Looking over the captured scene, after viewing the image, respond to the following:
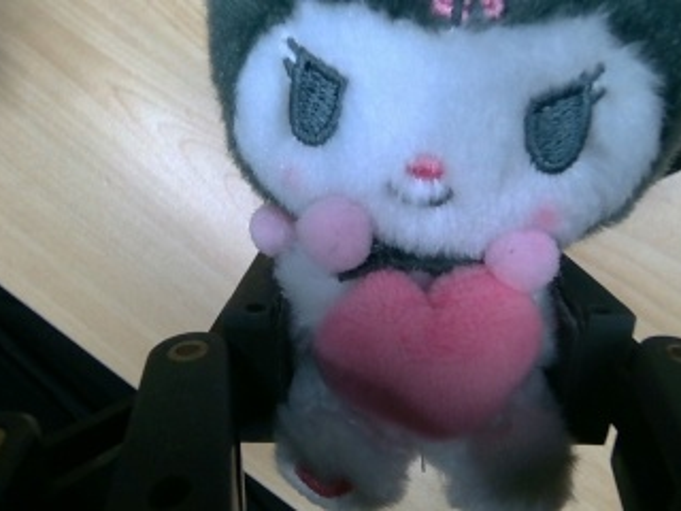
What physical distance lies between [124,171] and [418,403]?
24.3 cm

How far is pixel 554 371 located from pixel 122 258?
0.831 feet

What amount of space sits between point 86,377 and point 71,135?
0.478 ft

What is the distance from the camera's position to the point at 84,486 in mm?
59

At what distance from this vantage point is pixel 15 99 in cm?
26.4

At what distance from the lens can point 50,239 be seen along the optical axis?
0.908 ft

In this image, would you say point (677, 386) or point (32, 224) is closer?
point (677, 386)

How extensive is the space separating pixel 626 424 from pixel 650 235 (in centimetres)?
19.3

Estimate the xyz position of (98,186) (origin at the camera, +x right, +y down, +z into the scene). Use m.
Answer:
(-0.134, -0.039, 0.265)

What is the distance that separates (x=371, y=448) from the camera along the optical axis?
7.3 centimetres

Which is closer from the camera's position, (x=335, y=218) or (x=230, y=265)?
(x=335, y=218)

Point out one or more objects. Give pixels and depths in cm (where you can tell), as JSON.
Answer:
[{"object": "pink heart", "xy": [430, 345], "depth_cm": 6.5}, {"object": "plush toy", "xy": [428, 213]}]

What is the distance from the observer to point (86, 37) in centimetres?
25.0

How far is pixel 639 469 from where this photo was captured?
0.062m

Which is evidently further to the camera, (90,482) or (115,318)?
(115,318)

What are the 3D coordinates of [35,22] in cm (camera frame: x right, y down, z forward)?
(-16.1, -12.4, 25.3)

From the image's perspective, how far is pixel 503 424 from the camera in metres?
0.069

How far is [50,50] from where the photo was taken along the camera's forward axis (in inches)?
10.04
